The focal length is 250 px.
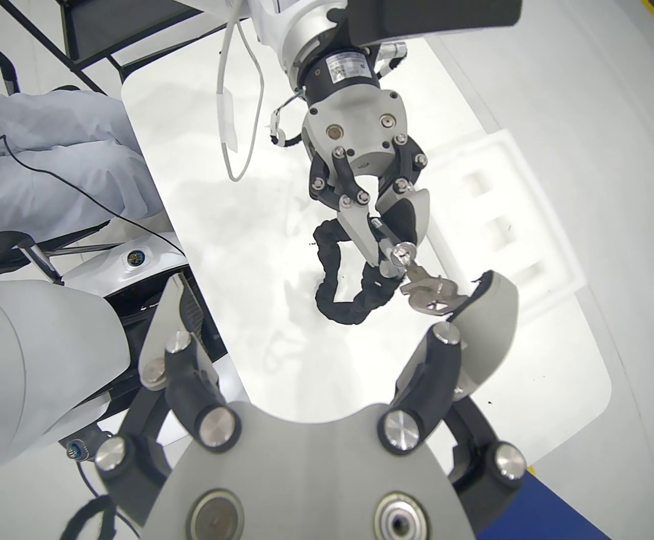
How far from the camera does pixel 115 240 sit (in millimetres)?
862

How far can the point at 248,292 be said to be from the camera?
1.370ft

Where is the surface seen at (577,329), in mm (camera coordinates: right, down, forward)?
(473, 127, 412)

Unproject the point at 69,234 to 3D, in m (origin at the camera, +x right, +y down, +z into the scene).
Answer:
(-0.634, -0.066, 0.579)

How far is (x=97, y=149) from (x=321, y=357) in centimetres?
67.4

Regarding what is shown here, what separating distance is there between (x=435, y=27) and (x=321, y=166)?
0.096 metres

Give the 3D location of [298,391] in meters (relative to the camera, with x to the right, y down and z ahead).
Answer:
(-0.037, 0.217, 0.400)

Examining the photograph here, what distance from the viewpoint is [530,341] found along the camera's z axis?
1.348 ft

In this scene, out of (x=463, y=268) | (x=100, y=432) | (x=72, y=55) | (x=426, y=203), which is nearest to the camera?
(x=426, y=203)

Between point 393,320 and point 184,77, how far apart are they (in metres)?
0.604

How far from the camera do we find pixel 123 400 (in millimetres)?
658

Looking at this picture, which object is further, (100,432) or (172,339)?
(100,432)

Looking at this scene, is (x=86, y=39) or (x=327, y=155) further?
(x=86, y=39)

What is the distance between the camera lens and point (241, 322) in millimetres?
412

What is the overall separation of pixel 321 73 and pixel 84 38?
3.714 feet

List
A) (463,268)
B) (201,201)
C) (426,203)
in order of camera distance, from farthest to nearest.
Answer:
(201,201) > (463,268) > (426,203)

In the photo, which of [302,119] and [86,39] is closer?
[302,119]

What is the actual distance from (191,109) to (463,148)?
50.1 cm

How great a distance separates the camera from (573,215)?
1047 millimetres

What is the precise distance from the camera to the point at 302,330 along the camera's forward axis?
411mm

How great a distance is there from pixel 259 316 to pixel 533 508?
59.8 centimetres

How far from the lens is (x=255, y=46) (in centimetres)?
46.1

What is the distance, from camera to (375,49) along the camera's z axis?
0.166 meters
